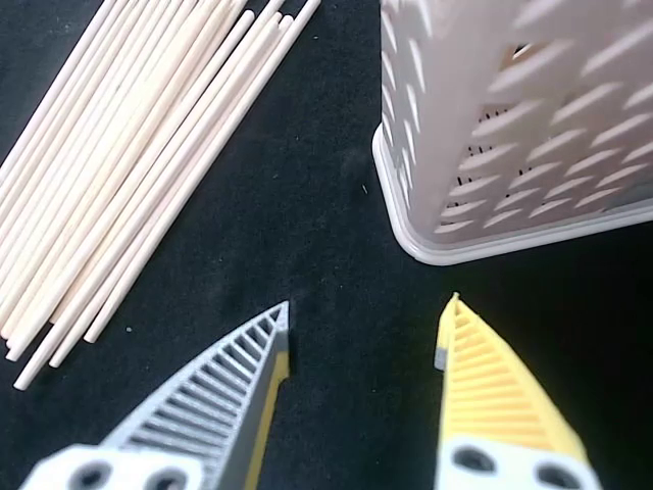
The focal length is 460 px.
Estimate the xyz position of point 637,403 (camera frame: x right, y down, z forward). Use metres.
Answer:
(0.111, 0.057, 0.160)

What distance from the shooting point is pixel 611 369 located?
164 mm

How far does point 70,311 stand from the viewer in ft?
0.640

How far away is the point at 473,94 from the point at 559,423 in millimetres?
64

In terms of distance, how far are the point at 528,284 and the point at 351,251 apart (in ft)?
0.224

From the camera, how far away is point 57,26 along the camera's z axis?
25.1 cm

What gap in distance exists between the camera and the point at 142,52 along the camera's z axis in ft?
0.767

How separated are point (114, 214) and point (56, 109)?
0.231 feet

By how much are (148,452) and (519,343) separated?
13.8 cm

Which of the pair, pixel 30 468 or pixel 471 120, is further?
pixel 30 468

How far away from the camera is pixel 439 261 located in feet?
0.594

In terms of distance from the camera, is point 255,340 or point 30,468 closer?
point 255,340

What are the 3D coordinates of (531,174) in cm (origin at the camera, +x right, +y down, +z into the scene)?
(6.0, -1.8, 12.9)

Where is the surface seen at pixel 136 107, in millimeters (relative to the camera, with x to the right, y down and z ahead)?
(-86, -63, 223)

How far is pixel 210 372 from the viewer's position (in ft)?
0.335

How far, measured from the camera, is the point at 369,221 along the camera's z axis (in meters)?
0.193

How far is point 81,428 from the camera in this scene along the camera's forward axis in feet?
0.588

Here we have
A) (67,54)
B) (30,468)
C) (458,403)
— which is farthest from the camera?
(67,54)

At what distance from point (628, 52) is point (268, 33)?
0.176 m

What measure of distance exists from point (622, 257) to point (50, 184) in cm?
24.6

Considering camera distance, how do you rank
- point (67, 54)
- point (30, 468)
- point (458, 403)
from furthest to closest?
point (67, 54) → point (30, 468) → point (458, 403)

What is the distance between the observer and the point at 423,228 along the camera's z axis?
0.547ft
